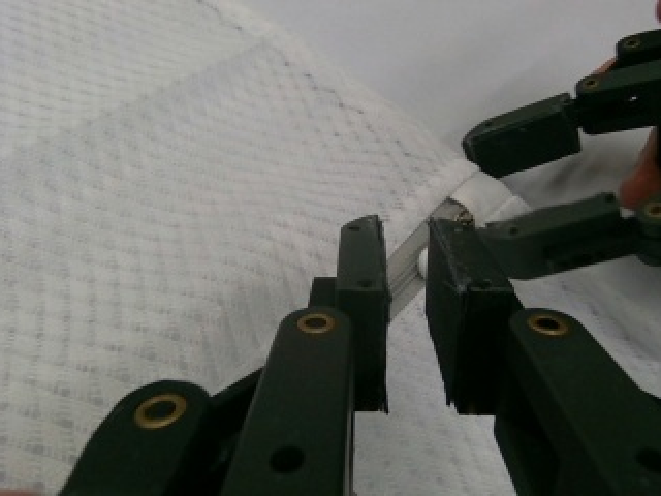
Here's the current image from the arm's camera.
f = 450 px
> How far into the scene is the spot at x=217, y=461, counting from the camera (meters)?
0.063m
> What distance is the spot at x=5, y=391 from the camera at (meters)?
0.098m
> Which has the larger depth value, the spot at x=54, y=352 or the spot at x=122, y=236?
the spot at x=122, y=236
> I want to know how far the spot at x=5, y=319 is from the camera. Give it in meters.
0.105m
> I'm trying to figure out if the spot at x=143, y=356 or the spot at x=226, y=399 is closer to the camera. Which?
the spot at x=226, y=399
